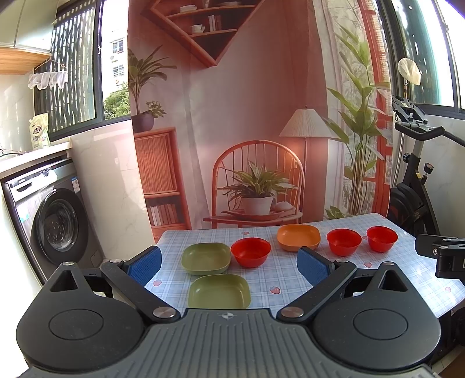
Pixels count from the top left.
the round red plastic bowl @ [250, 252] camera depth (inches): 26.0
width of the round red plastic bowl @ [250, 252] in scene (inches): 4.4
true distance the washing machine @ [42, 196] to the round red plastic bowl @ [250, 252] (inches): 45.6
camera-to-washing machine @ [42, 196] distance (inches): 35.3
